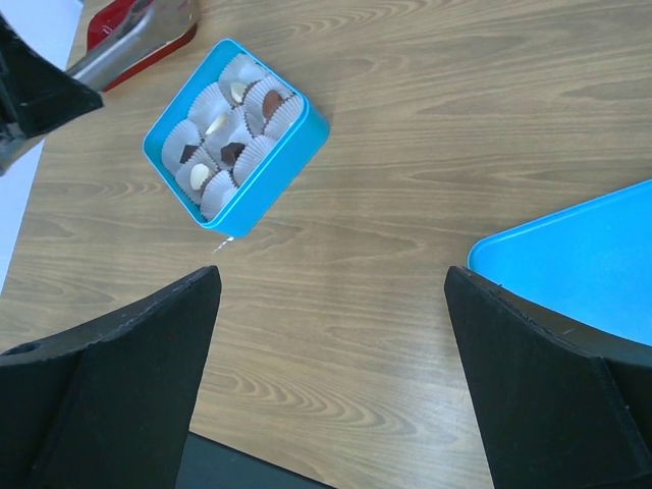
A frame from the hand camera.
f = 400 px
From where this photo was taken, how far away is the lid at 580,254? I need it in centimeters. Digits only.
31.0

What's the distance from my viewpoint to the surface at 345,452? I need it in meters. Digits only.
0.363

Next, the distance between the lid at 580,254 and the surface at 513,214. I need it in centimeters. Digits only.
6.3

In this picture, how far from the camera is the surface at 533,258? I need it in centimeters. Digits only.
32.5

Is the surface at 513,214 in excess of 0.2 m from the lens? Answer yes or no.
Yes.

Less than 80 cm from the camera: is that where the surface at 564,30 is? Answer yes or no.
Yes.

